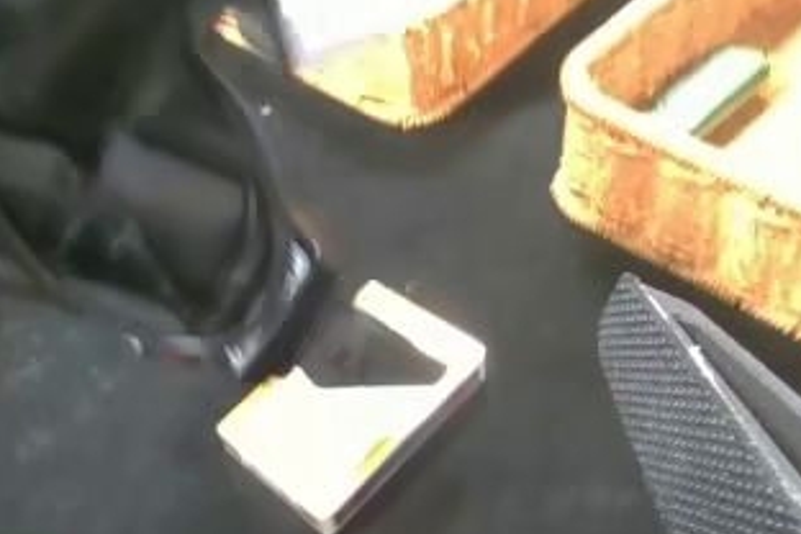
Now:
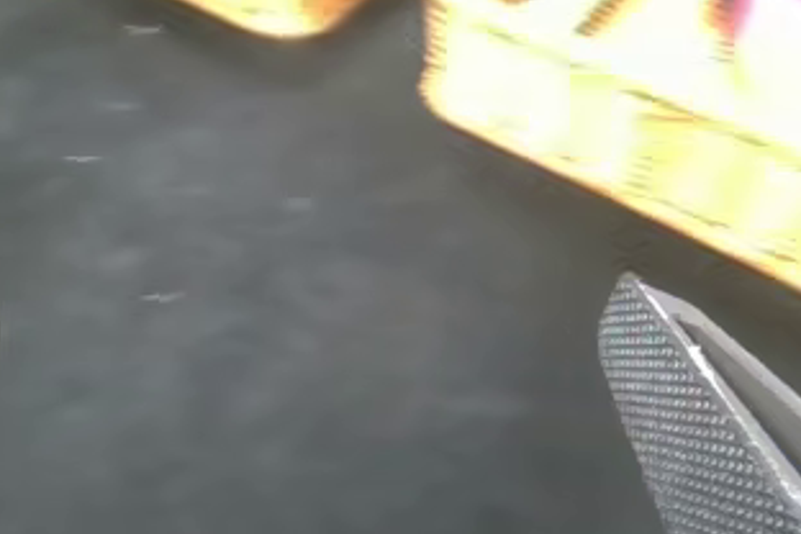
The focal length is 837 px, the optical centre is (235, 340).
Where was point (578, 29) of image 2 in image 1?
[700, 136]
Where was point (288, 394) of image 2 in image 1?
[392, 475]
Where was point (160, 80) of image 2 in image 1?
[279, 163]
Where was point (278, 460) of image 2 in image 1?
out of view
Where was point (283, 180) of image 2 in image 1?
[395, 266]
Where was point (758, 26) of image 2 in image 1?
out of view
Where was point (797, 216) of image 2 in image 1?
out of view
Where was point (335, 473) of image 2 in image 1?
out of view
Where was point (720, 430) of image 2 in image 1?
on the gripper
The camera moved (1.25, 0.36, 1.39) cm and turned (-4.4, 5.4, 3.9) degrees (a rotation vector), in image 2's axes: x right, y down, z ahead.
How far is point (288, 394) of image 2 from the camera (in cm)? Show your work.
Match in image 1: (392, 475)
Lens distortion: small
Without the rotation = (392, 475) rotated by (4.4, -5.4, -3.9) degrees = (317, 400)
Disparity in x = 317 - 288 = 29 px
Pixels from centre = 317 - 235 = 82 px
Depth = (focal length * move right - pixels from centre * move ahead) / disparity = (837 * 1.25 - 82 * 1.39) / 29 = (1046.25 - 113.98) / 29 = 932.27 / 29 = 32.1 cm
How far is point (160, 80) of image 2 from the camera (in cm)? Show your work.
Match in image 1: (279, 163)
Lens distortion: small
Without the rotation = (279, 163) rotated by (4.4, -5.4, -3.9) degrees = (186, 95)
Disparity in x = 186 - 160 = 26 px
Pixels from centre = 186 - 235 = -49 px
Depth = (focal length * move right - pixels from centre * move ahead) / disparity = (837 * 1.25 - (-49) * 1.39) / 26 = (1046.25 - (-68.11)) / 26 = 1114.36 / 26 = 42.9 cm
